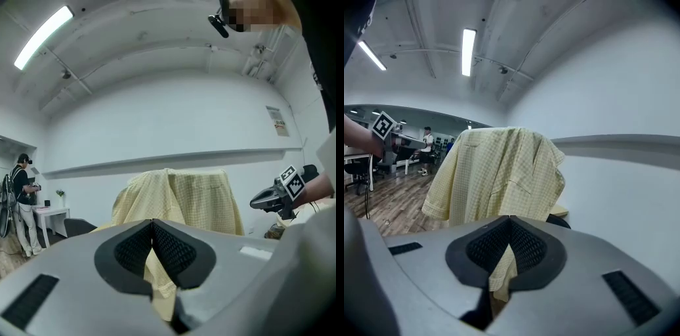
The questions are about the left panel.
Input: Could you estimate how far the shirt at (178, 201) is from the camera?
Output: I'd say 0.23 metres.
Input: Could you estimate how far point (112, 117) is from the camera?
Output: I'd say 1.28 metres.
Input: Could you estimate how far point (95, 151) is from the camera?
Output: I'd say 1.24 metres.
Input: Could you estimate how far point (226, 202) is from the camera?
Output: I'd say 0.27 metres.
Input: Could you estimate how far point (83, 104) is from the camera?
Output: I'd say 1.39 metres.
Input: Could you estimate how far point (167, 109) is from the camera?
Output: I'd say 1.23 metres.
